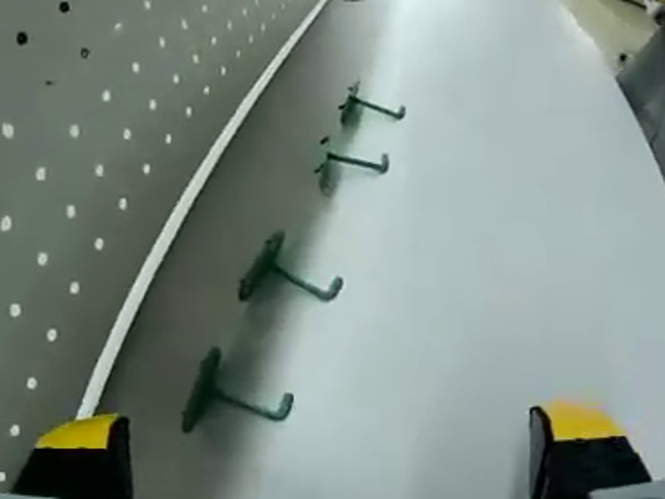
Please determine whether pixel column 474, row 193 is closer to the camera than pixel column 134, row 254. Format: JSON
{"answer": false}

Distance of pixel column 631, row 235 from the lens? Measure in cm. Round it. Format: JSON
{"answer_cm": 20}

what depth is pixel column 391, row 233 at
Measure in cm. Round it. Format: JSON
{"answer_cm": 21}

